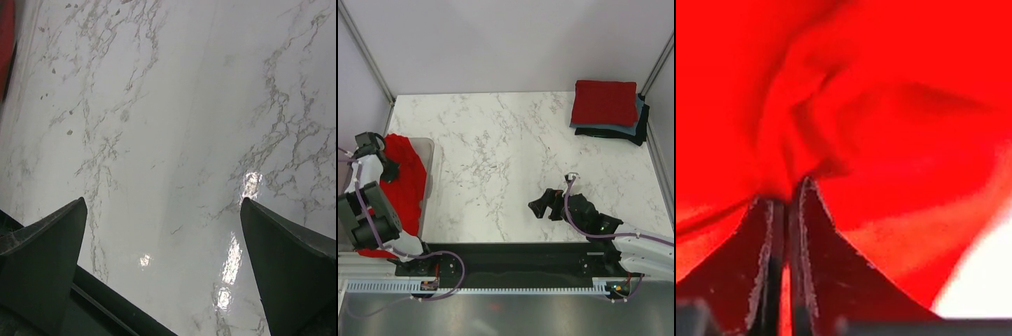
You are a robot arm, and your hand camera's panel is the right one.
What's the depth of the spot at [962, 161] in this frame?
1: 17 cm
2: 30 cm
1
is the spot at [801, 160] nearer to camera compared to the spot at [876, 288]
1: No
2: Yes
1
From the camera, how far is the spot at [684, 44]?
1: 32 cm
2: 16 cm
2
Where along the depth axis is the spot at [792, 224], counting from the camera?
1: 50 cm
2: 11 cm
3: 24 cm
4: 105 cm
2
